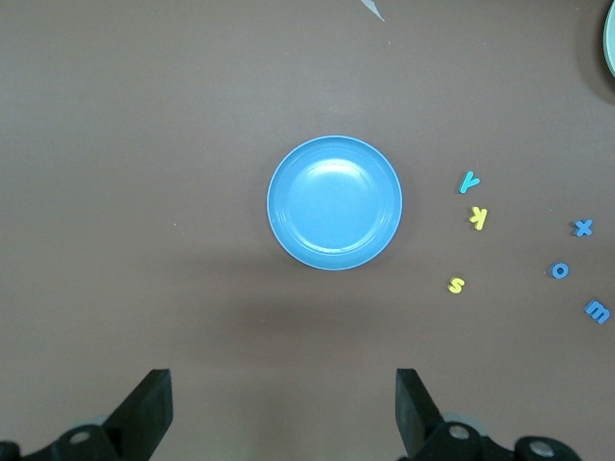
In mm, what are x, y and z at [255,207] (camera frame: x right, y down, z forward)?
(-79, -35, 582)

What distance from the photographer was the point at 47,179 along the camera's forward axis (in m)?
0.575

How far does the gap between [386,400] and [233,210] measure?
1.320 feet

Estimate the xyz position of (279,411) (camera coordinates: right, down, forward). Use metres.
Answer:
(-0.048, 0.304, 0.632)

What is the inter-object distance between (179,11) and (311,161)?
28.3 centimetres

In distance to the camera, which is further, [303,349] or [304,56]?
[303,349]

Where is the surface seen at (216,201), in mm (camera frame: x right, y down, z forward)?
(-139, -44, 581)

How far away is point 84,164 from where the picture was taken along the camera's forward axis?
572mm

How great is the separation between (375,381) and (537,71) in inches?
21.16

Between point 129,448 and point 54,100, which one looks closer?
point 129,448

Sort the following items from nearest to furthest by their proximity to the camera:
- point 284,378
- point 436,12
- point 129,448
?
point 129,448, point 436,12, point 284,378

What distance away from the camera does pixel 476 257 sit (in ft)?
1.949

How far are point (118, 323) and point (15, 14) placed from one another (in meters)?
0.473

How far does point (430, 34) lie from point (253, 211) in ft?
1.195

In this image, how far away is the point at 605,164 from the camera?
1.880ft

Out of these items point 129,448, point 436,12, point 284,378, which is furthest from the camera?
point 284,378

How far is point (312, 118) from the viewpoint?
0.563 m

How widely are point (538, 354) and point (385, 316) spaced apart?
10.43 inches

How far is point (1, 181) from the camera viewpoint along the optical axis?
22.68 inches

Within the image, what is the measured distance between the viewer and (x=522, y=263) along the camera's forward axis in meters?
0.596

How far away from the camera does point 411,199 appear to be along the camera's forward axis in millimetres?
580

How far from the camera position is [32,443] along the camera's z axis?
639 mm

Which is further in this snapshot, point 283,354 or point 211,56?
point 283,354
